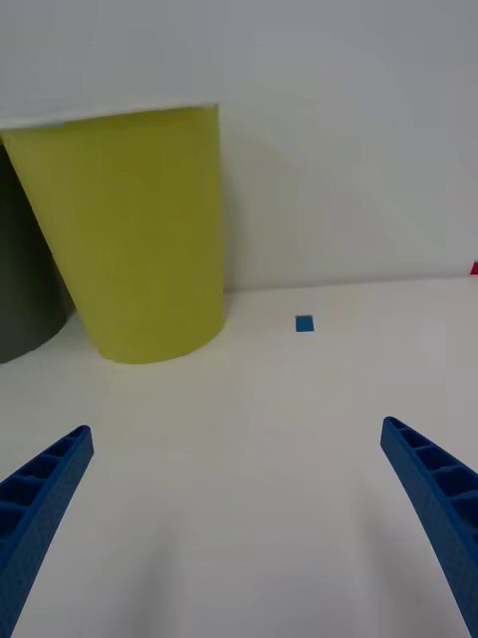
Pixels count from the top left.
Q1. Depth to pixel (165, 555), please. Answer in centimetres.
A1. About 22.0 cm

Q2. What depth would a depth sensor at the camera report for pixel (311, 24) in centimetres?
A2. About 38.5 cm

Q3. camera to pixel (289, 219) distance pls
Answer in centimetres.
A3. About 49.4 cm

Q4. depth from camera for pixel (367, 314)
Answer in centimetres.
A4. About 45.3 cm

